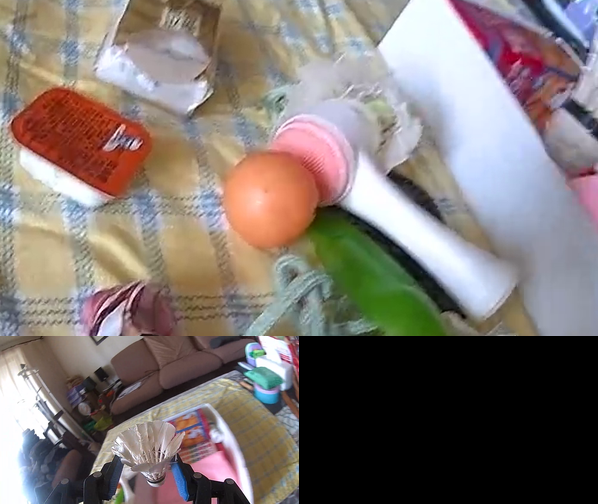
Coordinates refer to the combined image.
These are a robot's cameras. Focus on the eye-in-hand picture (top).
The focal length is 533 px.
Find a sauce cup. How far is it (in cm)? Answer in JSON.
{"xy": [82, 144], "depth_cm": 18.7}
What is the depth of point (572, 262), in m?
0.252
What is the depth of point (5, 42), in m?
0.211
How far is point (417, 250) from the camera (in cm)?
23.6
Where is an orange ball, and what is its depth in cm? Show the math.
Position in the image: (271, 199)
Edges: (234, 164), (303, 233)
Apparent size = sqrt((303 - 234)^2 + (233 - 164)^2) = 98 px
Physical size ≈ 3.8 cm
Depth = focal length * physical size / apparent size = 533 * 3.8 / 98 = 20.7 cm
